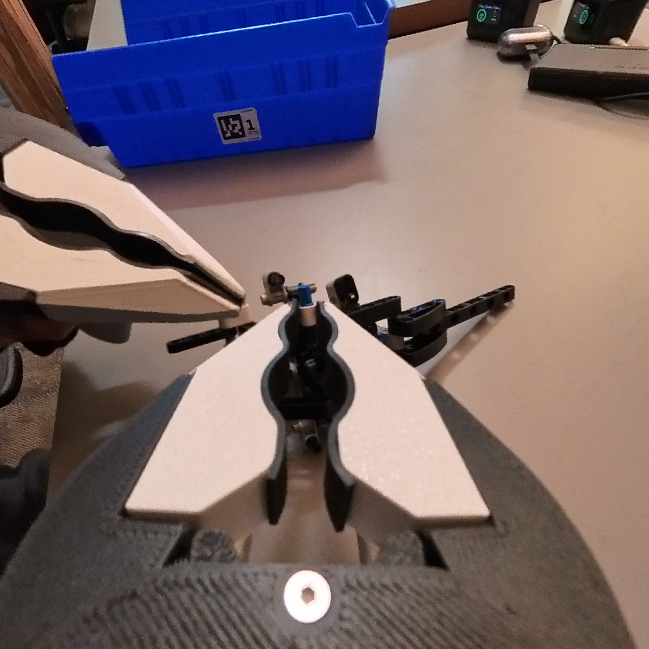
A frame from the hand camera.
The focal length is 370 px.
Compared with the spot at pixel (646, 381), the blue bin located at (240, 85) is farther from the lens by 135 millimeters.
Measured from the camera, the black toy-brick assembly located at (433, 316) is 185 millimeters away.
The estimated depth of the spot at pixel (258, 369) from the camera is 95 millimeters.
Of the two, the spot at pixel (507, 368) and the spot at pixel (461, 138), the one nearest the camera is the spot at pixel (507, 368).
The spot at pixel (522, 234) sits 278 millimeters from the camera.
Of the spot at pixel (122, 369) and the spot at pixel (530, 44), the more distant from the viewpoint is the spot at pixel (530, 44).
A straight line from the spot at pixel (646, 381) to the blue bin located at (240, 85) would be 365 millimeters long.
